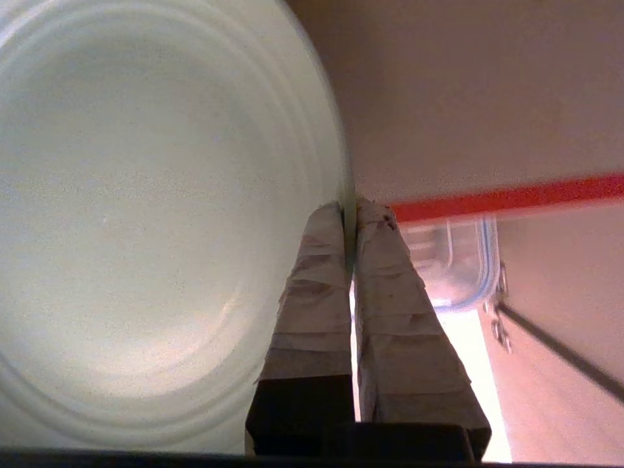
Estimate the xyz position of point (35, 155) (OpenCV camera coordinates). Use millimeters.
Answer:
(-123, -35, 185)

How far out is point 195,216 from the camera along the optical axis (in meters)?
0.180

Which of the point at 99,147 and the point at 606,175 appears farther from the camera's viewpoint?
the point at 99,147

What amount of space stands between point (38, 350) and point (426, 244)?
285 mm

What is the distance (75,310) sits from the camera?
191 millimetres

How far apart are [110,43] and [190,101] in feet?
0.140

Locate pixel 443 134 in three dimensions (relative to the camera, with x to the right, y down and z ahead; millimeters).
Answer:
(47, -36, 148)

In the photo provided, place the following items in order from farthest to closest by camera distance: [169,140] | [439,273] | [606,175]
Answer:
1. [439,273]
2. [169,140]
3. [606,175]

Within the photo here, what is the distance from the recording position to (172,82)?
17.2 cm

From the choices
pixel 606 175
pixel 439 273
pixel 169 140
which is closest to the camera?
pixel 606 175

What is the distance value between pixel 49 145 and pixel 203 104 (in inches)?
2.93

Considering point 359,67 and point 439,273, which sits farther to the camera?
point 439,273

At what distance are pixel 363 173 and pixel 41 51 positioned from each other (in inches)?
5.71

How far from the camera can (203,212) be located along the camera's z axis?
0.179m

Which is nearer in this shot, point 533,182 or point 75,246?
point 533,182

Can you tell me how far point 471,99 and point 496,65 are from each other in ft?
0.046

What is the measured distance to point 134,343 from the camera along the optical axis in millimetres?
188

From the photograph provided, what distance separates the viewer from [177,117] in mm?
174

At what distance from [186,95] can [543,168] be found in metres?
0.139

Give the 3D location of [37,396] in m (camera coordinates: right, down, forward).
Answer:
(-0.127, 0.075, 0.191)

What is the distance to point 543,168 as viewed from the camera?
0.467ft

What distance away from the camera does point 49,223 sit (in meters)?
0.189

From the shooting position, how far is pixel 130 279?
18.6 centimetres
